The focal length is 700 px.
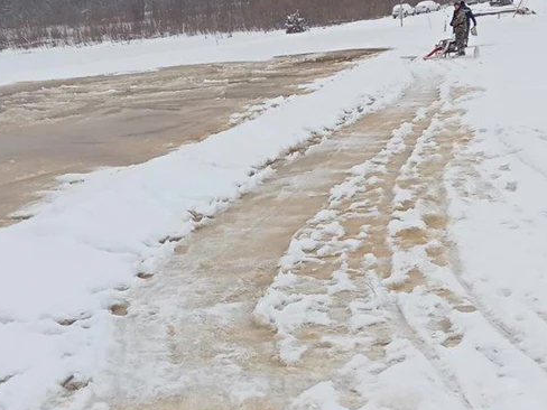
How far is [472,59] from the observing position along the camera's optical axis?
20815 millimetres

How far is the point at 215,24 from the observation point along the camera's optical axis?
5052cm

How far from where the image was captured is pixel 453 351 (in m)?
4.26

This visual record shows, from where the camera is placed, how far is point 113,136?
13444mm

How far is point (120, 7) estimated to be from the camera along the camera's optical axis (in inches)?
2731

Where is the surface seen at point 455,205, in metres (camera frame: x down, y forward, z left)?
(0.00, 7.19, -1.82)

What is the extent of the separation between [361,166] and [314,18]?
42992 millimetres

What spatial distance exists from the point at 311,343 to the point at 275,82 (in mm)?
16885

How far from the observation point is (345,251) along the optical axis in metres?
6.23

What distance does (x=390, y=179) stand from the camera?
861 cm

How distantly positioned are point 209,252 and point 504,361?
3132 mm

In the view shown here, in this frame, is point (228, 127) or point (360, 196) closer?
point (360, 196)

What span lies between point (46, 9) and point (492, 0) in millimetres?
47495

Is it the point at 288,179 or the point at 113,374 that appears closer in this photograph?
the point at 113,374

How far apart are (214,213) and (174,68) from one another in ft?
73.0

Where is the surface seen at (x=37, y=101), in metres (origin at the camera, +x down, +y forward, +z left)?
(-3.16, 20.67, 7.21)

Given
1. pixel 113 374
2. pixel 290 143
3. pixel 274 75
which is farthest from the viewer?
pixel 274 75

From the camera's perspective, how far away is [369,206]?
753cm

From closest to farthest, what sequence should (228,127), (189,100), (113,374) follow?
1. (113,374)
2. (228,127)
3. (189,100)

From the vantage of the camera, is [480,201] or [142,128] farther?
[142,128]

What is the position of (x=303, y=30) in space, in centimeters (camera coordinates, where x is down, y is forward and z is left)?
(-1098, 4353, -188)

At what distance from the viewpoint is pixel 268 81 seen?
69.9 feet

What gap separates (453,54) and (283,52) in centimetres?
1203
